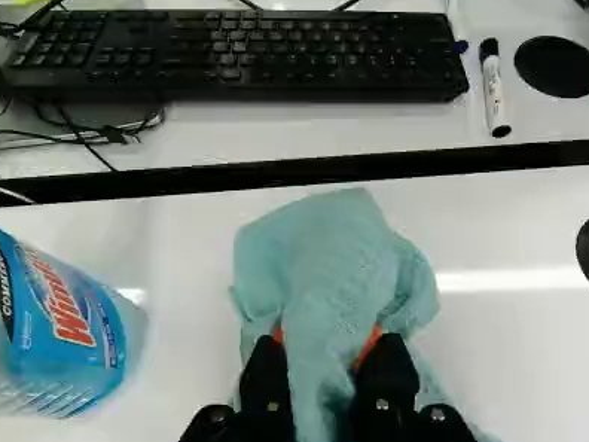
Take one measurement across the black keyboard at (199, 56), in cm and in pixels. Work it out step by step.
Physical size ≈ 42.1 cm
Endpoints: (12, 56), (458, 56)
Size in pixels = 458 - 12 = 446 px
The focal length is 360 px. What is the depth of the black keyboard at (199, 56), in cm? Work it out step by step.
Distance from the camera = focal length × physical size / size in pixels = 360 × 42.1 / 446 = 34.0 cm
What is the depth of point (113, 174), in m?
0.326
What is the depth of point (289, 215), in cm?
15.3
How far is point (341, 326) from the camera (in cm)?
12.3
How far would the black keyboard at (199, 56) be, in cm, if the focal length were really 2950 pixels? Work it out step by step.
Distance from the camera = focal length × physical size / size in pixels = 2950 × 42.1 / 446 = 278.5 cm
